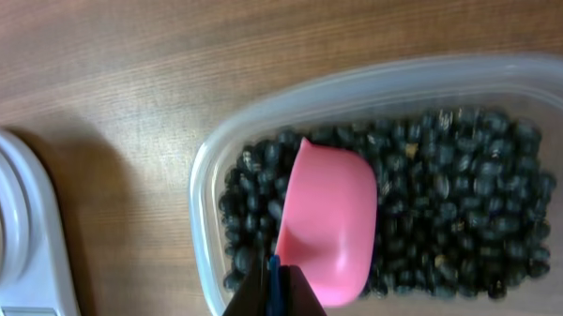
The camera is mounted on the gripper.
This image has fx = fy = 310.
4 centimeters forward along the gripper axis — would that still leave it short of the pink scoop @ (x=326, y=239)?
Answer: Nope
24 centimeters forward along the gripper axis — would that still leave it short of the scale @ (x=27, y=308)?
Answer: Nope
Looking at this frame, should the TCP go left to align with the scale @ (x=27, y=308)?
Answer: Yep
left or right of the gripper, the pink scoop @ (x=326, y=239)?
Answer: Right
